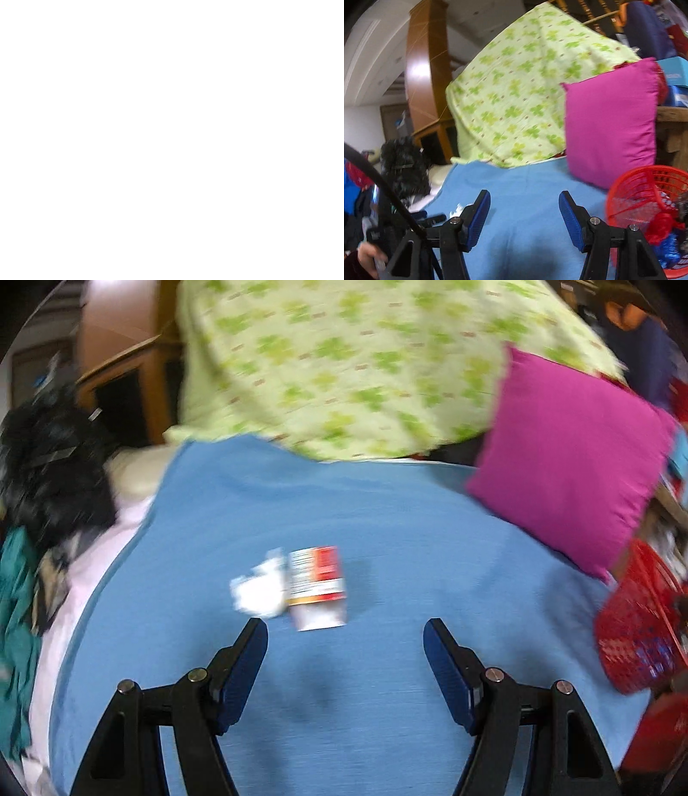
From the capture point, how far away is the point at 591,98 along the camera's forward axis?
363 mm

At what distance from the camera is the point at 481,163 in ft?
2.688

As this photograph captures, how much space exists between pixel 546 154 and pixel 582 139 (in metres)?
0.502

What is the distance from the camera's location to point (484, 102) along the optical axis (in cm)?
111.3

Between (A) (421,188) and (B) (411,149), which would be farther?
(B) (411,149)

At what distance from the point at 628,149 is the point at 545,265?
31.3 cm

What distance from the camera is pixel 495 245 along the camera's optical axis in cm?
27.4

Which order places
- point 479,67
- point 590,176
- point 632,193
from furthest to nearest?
point 479,67 → point 590,176 → point 632,193

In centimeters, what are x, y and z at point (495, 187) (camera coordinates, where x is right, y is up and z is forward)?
(-9.5, -21.1, 60.9)

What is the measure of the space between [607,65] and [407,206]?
3.935 ft

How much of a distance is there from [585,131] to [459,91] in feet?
3.693

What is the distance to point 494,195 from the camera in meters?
0.540

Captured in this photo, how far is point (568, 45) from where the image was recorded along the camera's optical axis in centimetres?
63.6

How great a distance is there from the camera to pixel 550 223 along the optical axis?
0.314 meters

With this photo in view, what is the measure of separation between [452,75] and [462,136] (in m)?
0.710

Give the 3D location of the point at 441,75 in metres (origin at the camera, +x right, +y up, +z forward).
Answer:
(-0.717, 0.636, 1.132)

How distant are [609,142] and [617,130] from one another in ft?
0.124

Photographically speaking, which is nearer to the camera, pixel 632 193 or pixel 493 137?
pixel 632 193

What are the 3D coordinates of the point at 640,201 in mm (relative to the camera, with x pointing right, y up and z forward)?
(274, -128, 202)

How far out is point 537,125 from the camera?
0.996m

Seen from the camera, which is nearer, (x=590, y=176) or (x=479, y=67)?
(x=590, y=176)

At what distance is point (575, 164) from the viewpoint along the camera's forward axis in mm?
476

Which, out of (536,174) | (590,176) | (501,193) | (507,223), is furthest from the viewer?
(536,174)
